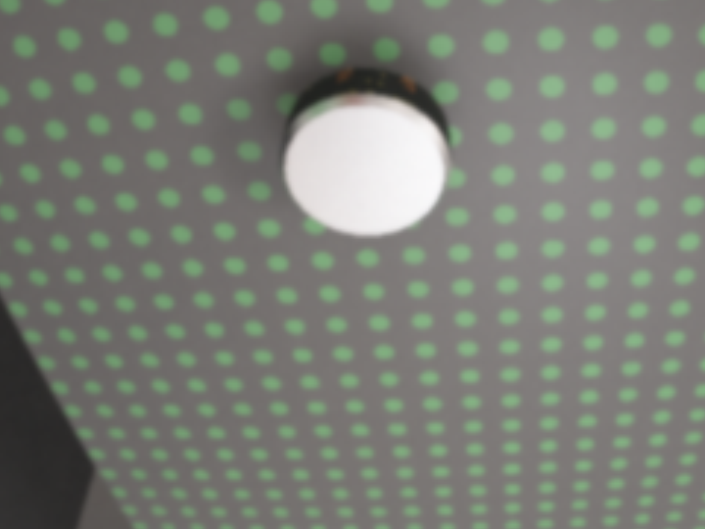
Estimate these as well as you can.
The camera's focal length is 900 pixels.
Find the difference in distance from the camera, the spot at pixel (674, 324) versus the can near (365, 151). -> 0.108 m
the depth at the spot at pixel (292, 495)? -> 0.694 m
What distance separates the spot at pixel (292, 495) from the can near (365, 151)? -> 0.358 m
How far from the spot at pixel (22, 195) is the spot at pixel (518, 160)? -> 0.287 m
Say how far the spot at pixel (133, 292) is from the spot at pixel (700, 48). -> 0.363 m
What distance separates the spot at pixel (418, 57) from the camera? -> 0.432 m
